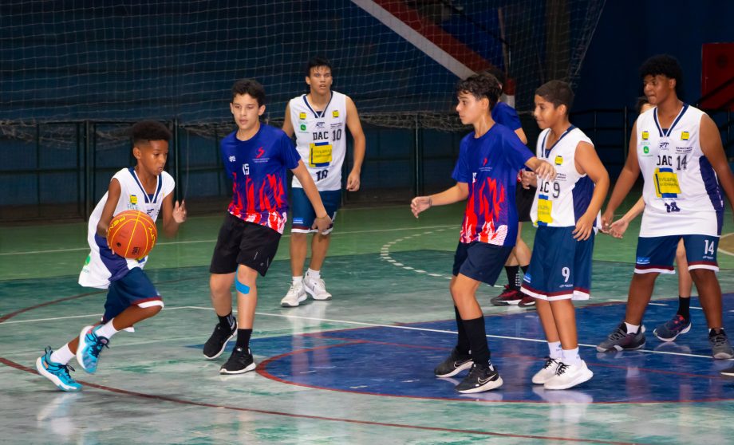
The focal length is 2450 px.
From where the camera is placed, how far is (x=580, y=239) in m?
14.3

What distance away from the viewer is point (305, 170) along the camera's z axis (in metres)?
16.8

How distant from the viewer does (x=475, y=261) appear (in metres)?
14.3

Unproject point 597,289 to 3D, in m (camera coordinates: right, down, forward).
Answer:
(2.16, 0.63, 22.97)

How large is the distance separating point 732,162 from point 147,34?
11.6 m

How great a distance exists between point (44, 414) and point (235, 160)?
357 centimetres

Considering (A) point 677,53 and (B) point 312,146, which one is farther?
(A) point 677,53

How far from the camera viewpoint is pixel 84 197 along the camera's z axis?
141ft

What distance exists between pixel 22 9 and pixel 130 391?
30.8m

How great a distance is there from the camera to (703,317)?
19.6 meters

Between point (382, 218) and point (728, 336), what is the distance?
896 inches

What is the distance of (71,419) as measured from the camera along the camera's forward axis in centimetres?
1287

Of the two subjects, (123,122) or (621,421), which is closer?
(621,421)

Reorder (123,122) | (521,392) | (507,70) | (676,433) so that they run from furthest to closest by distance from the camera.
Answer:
1. (507,70)
2. (123,122)
3. (521,392)
4. (676,433)

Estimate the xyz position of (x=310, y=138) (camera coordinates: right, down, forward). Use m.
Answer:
(-0.51, -0.77, 22.45)

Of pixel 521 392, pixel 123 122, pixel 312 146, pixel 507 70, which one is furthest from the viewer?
pixel 507 70

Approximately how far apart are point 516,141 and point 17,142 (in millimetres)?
30022

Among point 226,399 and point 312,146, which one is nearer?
point 226,399

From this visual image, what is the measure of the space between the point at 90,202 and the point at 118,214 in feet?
89.2

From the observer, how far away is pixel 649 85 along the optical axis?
53.2 ft

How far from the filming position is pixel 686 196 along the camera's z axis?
16.3 meters

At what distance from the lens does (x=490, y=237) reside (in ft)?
47.0

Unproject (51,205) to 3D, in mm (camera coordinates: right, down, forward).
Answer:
(-5691, -309, 44250)
